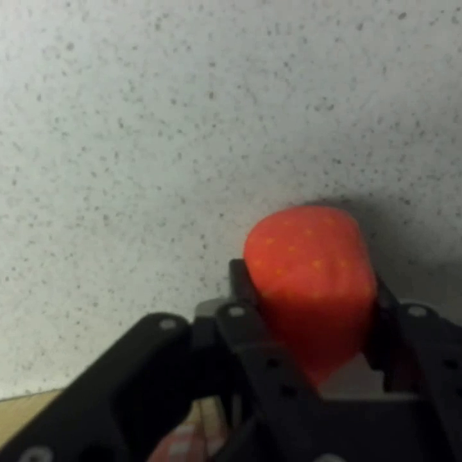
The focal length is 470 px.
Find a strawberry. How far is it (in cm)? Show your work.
Location: (308, 256)
Edge pixels: (288, 208), (345, 363)
Apparent span = sqrt((345 - 288)^2 + (363 - 208)^2) = 165 px
Actual span: about 5.4 cm
Distance = focal length * actual span / apparent span = 470 * 5.4 / 165 = 15.4 cm
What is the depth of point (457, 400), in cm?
8.6
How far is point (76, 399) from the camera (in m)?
0.09
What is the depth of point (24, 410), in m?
0.20
